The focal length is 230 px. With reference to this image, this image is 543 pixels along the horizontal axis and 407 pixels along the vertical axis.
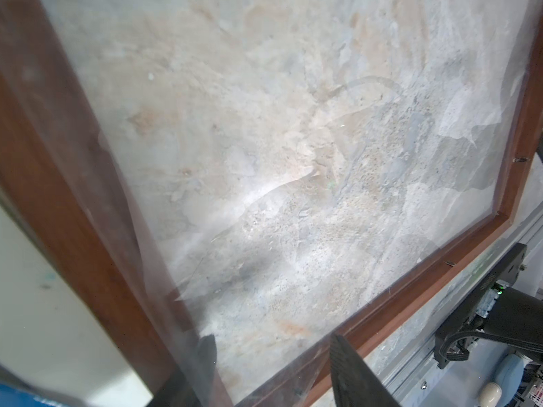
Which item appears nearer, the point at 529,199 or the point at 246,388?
the point at 246,388

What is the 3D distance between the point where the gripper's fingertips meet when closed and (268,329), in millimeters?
34

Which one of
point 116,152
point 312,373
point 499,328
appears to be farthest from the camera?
point 499,328

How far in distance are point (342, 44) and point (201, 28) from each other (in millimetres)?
61

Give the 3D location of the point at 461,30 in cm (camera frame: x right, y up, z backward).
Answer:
(11.4, 9.7, -14.1)

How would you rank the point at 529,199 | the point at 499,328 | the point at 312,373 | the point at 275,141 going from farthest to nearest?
the point at 529,199
the point at 499,328
the point at 312,373
the point at 275,141

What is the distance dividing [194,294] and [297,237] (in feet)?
0.18

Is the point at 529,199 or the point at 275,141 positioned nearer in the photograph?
the point at 275,141

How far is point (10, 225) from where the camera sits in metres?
0.06

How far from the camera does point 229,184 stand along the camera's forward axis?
0.09 metres

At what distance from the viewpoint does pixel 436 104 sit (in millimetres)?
149

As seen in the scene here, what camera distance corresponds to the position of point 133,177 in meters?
0.07

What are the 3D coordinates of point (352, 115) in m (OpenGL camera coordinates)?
(0.040, 0.041, -0.115)

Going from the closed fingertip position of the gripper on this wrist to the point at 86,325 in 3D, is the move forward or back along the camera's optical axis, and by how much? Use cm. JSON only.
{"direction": "back", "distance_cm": 1.8}

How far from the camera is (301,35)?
3.58 inches

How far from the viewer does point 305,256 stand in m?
0.12

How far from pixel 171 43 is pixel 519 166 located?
33.0 centimetres

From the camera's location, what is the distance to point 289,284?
12.3 cm

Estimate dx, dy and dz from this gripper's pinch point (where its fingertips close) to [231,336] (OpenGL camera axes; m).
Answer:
(-0.020, -0.007, -0.020)

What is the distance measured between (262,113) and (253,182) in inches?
1.02

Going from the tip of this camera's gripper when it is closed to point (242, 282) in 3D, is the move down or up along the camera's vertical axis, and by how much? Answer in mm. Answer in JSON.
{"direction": "up", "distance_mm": 20}

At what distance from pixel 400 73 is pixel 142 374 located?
0.18 m

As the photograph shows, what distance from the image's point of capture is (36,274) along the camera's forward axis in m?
0.07

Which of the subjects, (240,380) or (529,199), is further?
(529,199)

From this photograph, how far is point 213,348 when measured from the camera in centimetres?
10.7

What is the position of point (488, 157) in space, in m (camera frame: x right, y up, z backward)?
(0.201, 0.039, -0.211)
